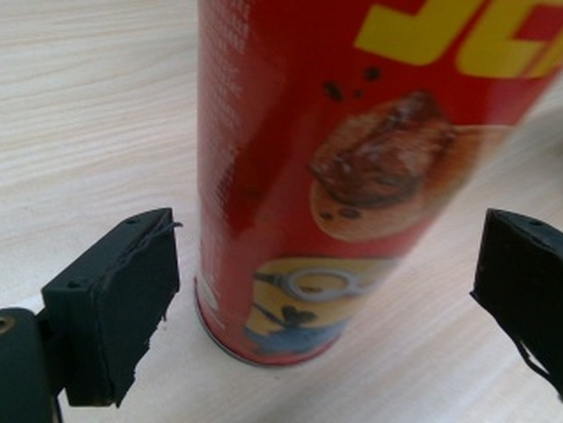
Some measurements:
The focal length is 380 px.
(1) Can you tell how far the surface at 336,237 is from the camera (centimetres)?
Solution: I'd estimate 8 cm.
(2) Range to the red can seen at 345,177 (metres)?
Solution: The red can seen at 345,177 sits about 0.07 m away.
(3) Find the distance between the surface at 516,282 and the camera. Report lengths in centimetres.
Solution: The camera is 8 cm from the surface at 516,282.
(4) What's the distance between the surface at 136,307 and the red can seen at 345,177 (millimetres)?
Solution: ~46 mm
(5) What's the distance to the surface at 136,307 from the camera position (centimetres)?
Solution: Somewhere near 7 cm.
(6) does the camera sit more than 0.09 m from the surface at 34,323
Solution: no
